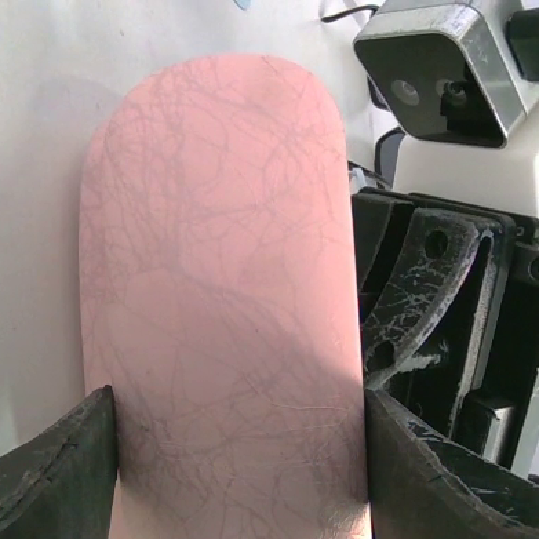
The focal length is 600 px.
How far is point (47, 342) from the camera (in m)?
0.161
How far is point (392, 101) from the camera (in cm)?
18.9
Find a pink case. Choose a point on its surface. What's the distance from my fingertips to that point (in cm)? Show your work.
Where the fingertips would meet: at (243, 405), depth ≈ 14.9 cm
Pink case: at (215, 217), depth ≈ 13.4 cm
Ahead = object depth - fingertip depth = 13.4 - 14.9 = -1.5 cm
Right of the fingertips ≈ -0.6 cm
Down from the fingertips ≈ -4.4 cm
Total distance = √(ahead² + right² + down²) = √((-1.5)² + (-0.6)² + (-4.4)²) = 4.7 cm
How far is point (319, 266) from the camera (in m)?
0.134
